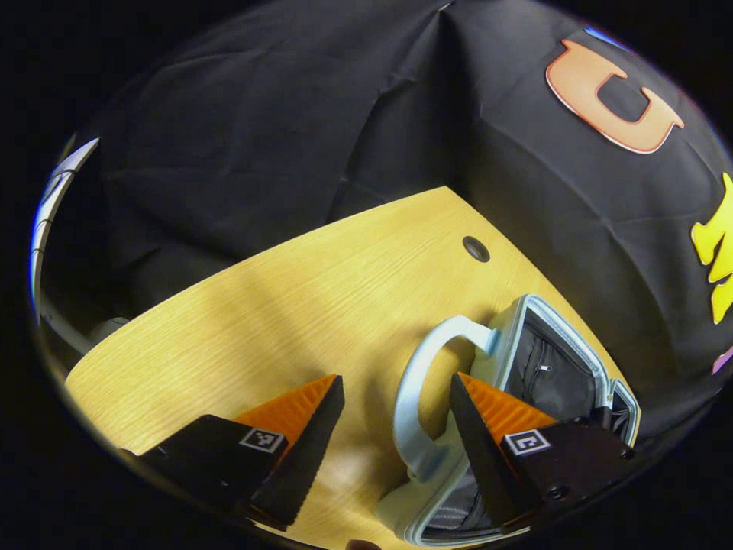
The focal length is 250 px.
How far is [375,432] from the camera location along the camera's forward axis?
13.0 cm

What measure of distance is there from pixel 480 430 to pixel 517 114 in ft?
1.61

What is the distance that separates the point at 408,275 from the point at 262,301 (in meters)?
0.14

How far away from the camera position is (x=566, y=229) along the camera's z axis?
322 mm

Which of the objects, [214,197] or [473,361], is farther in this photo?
[214,197]

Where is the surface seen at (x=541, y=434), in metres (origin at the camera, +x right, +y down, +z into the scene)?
(0.060, 0.067, 0.051)

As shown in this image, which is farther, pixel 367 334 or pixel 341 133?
pixel 341 133

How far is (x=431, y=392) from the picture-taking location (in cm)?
16.6

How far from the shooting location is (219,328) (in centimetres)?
13.3

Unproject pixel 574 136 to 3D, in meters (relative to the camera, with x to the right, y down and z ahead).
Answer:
(0.336, -0.277, 0.226)

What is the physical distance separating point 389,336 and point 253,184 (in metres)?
0.45

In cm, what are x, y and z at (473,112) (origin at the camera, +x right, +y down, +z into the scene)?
(17.7, -34.0, 31.5)

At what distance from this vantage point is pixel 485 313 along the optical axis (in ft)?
0.82

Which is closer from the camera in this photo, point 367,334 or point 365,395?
point 365,395

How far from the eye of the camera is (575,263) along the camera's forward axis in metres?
0.33

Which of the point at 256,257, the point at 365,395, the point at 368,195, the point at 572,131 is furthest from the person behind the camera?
the point at 368,195

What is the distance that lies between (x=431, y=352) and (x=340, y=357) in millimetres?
62

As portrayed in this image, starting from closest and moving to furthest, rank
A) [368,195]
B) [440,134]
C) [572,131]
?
[572,131] → [440,134] → [368,195]

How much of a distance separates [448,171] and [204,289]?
0.46 metres

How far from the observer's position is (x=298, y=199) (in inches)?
19.94

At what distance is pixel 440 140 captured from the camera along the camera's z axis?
390mm

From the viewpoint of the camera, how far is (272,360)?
13.7 centimetres

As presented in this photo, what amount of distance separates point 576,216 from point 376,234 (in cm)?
36.7
